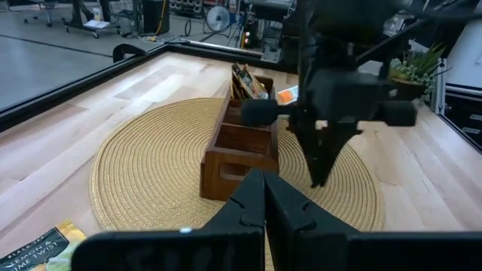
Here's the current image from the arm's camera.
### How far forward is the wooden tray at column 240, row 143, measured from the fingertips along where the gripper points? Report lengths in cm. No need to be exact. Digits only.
18

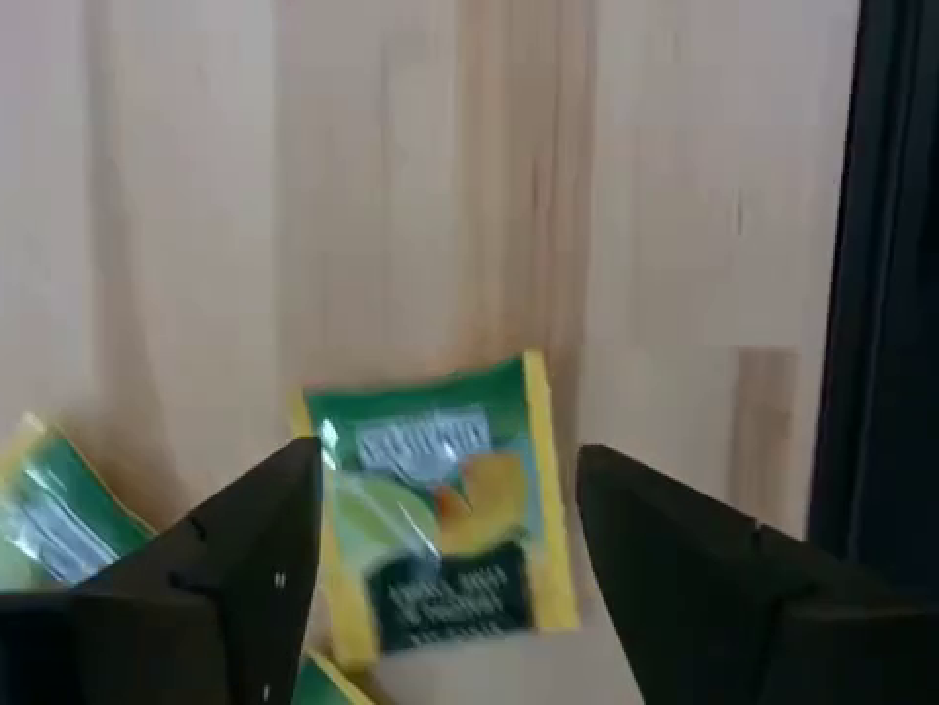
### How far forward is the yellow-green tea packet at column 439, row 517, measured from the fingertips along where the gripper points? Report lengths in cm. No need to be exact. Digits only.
5

